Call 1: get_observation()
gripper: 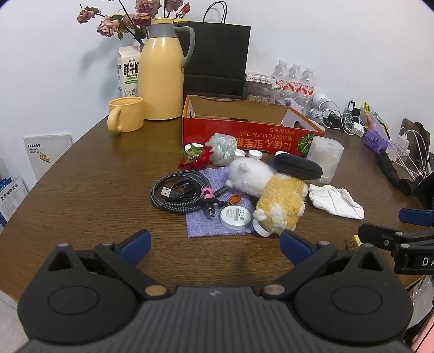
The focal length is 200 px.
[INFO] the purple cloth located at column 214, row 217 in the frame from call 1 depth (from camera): 263 mm
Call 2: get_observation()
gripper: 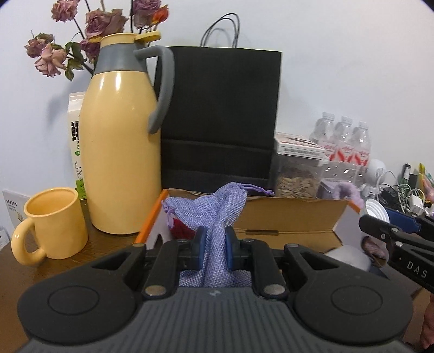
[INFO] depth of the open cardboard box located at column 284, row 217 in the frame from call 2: 323 mm
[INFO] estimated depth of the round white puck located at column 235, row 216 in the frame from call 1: 257 mm
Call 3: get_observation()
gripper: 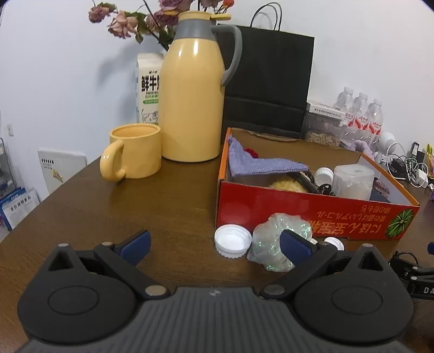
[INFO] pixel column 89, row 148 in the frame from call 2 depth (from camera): 245 mm
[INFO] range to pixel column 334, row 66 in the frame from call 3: 475 mm
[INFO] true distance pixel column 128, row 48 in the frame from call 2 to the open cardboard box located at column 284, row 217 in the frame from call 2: 363 mm
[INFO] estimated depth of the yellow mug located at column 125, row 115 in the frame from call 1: 454 mm
